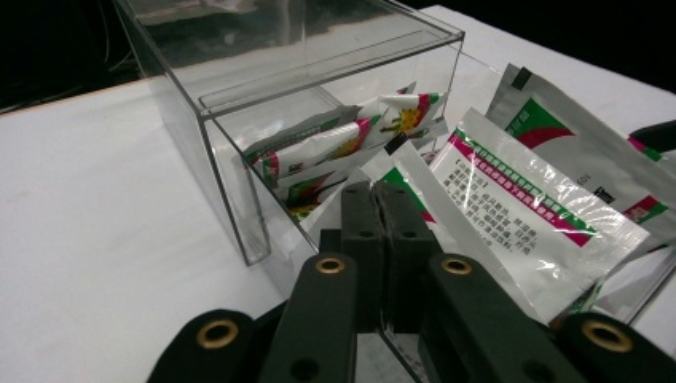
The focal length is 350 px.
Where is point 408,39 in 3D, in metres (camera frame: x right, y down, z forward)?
(0.040, -0.087, 0.196)

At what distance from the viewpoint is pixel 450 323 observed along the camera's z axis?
0.200 ft

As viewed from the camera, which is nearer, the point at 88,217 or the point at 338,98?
the point at 338,98

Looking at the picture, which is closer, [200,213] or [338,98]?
[338,98]

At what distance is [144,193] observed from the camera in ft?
0.837

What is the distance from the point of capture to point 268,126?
0.509 feet

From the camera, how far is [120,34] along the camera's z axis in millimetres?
1514

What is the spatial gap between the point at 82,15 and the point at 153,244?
1.373 metres

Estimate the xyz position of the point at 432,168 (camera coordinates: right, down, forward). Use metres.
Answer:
(0.036, -0.009, 0.133)

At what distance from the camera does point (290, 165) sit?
0.164 metres

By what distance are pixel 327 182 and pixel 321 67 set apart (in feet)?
0.187

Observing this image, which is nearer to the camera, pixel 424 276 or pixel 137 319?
pixel 424 276

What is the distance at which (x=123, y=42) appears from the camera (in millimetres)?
1541

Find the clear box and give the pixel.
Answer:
(263, 102)

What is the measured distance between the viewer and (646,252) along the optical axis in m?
0.136

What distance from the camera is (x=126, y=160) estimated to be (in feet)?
0.920

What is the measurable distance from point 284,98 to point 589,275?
132 mm

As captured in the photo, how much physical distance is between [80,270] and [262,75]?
0.748 ft
